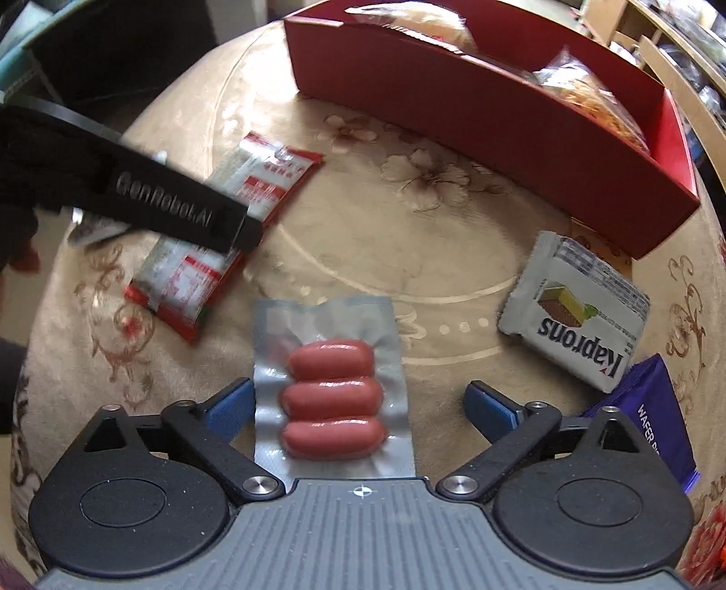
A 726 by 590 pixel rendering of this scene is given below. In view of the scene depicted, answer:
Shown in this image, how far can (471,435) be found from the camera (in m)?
0.141

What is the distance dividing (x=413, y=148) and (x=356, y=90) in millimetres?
56

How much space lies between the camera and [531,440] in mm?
71

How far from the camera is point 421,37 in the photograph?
140 mm

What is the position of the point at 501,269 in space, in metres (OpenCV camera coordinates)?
(0.073, -0.020, 0.168)

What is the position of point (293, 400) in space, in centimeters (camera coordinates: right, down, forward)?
(-2.5, 3.5, 12.0)

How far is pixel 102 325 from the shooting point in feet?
0.526

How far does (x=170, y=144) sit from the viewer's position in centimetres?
21.1

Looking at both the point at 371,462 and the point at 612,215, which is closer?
the point at 371,462

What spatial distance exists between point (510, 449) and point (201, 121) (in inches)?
11.25

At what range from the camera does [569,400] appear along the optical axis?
5.67 inches

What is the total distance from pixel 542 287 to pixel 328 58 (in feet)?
0.623

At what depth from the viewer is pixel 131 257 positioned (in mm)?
176

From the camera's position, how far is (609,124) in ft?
0.516

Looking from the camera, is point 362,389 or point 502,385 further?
point 502,385

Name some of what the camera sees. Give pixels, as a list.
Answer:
- purple wafer pack (649,422)

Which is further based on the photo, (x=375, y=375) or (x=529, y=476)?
(x=375, y=375)

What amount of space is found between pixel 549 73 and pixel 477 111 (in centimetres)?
8.1
